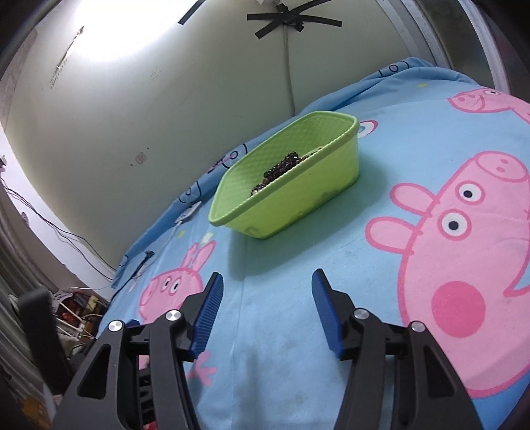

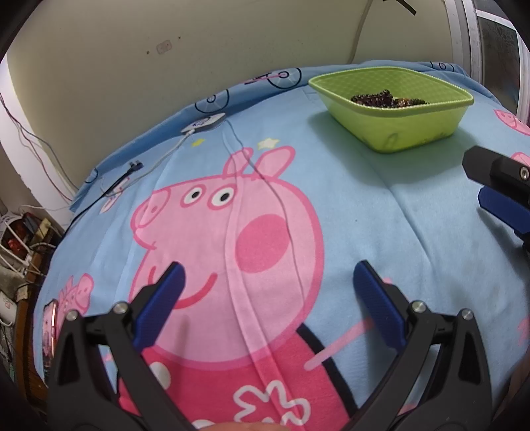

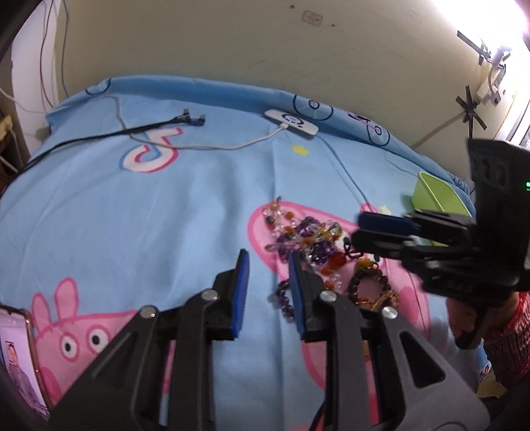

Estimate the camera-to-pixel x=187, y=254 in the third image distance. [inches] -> 5.9
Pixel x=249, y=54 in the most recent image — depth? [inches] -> 10.8
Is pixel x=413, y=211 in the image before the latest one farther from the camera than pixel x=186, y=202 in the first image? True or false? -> false
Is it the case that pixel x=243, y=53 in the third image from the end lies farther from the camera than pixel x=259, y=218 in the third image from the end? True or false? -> true
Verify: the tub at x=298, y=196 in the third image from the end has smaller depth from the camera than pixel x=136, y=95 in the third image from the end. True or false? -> true
